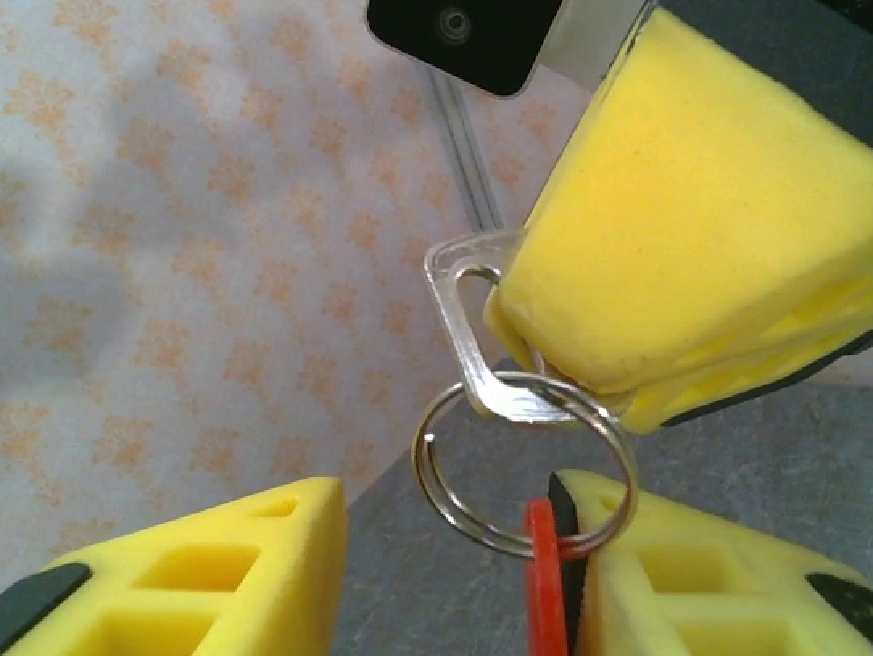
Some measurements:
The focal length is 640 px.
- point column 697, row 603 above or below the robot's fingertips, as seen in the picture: Below
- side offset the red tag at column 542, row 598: Right by 0.010m
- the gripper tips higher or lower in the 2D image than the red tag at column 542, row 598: Higher
